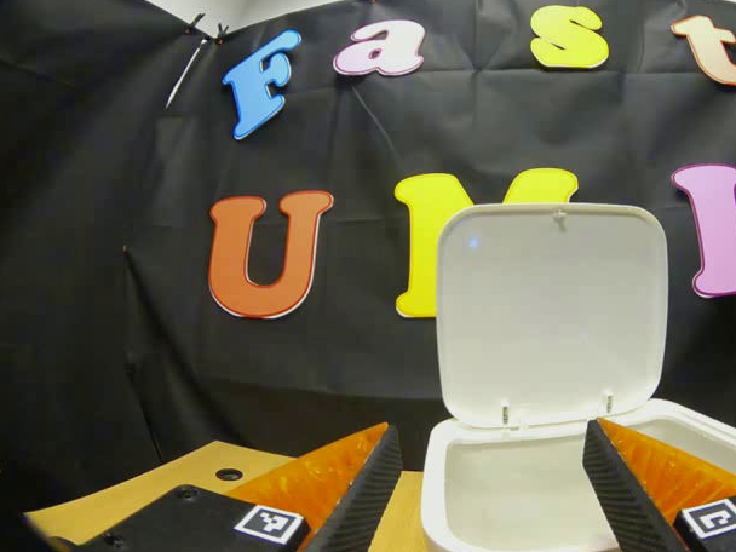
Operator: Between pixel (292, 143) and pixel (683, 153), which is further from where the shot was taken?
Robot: pixel (292, 143)
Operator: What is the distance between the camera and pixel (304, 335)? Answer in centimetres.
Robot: 70.4
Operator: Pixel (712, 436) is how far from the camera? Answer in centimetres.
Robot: 15.0
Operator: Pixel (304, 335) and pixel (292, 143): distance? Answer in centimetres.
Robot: 45.6
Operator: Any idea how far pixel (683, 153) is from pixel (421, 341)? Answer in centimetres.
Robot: 65.2
